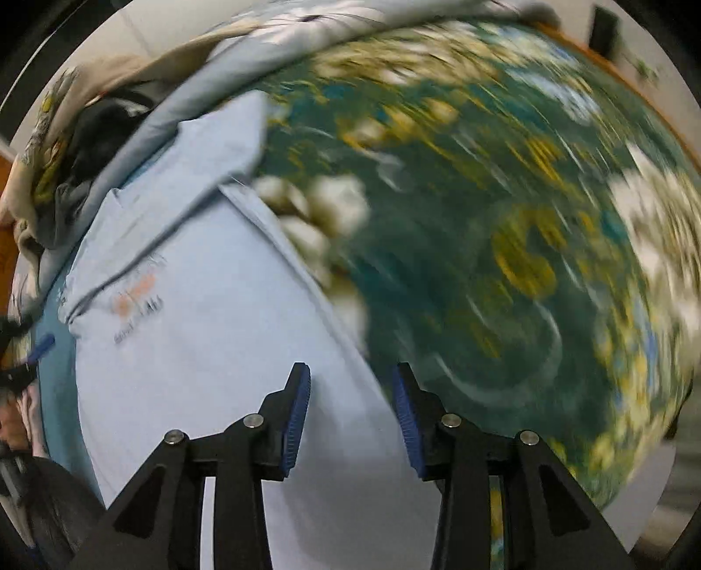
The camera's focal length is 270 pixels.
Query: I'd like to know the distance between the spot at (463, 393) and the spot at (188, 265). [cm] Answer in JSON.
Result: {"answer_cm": 21.1}
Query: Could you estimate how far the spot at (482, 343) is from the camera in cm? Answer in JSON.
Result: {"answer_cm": 13.0}
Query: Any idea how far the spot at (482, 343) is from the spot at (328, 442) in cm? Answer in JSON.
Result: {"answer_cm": 9.7}
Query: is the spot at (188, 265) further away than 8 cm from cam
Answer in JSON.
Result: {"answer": true}
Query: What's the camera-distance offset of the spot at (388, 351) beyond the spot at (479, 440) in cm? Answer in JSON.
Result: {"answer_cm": 7.4}
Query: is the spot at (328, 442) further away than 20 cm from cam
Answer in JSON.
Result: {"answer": false}
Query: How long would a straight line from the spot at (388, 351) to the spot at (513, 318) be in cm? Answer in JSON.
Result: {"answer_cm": 7.4}
